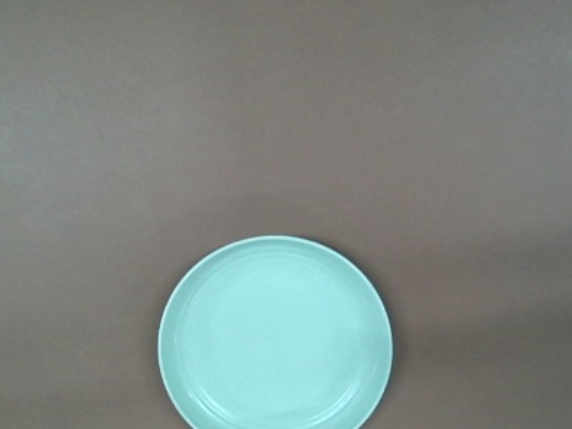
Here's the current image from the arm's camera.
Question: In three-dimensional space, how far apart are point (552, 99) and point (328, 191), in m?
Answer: Around 0.200 m, point to point.

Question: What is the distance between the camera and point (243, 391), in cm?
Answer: It's about 49.4 cm away.

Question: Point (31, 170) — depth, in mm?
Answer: That's 492 mm.

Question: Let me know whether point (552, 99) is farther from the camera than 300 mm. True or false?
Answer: true

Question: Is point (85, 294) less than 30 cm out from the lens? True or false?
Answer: false

